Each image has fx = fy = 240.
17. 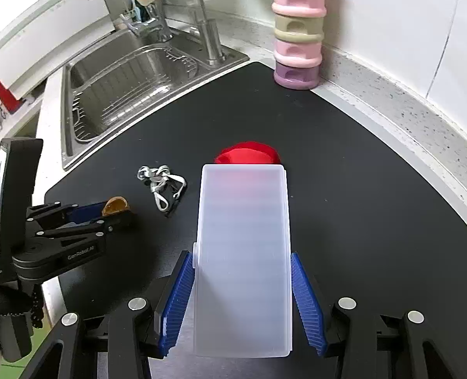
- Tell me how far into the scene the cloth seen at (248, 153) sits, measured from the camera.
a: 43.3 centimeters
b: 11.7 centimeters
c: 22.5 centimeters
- c
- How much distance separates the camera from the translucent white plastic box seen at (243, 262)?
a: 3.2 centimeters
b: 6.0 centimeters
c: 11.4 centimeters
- c
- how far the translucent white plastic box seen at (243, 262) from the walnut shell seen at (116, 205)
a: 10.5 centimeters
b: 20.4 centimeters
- b
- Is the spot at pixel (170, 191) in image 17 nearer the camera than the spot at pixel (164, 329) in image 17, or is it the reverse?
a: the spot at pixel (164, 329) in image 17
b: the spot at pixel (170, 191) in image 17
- a
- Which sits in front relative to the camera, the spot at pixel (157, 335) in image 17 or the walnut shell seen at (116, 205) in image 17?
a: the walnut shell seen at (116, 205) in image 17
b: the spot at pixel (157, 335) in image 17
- b
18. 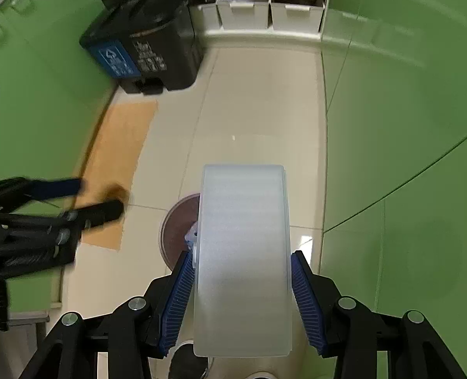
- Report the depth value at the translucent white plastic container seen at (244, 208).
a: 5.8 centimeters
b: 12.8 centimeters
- b
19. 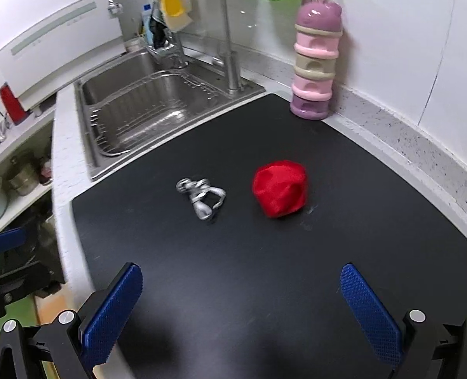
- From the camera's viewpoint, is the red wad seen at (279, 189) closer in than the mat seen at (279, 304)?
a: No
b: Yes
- a
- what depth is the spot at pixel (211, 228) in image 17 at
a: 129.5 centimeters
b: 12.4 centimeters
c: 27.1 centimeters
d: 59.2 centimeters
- b
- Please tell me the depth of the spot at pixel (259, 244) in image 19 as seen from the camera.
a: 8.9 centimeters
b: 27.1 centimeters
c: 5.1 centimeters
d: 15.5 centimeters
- b
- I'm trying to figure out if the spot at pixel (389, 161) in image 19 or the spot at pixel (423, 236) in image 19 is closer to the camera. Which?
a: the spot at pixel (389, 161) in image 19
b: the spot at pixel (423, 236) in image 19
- b
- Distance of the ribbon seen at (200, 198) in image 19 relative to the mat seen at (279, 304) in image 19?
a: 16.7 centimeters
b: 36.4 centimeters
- a
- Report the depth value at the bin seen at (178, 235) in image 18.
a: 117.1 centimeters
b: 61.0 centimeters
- b
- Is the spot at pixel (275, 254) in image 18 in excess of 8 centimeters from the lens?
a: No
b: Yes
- b
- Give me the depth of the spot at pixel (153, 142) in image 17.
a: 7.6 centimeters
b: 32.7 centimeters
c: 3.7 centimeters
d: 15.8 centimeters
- b
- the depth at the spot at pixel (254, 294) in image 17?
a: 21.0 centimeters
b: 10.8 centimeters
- b
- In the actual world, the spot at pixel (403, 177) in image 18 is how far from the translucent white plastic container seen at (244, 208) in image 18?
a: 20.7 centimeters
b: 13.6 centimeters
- a
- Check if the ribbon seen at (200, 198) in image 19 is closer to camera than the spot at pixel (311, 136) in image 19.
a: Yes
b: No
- a
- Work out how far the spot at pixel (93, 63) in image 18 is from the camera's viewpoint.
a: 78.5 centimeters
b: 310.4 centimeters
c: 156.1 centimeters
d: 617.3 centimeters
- a
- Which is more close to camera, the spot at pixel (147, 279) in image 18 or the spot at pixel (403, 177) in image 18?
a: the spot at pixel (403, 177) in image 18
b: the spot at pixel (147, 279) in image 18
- a
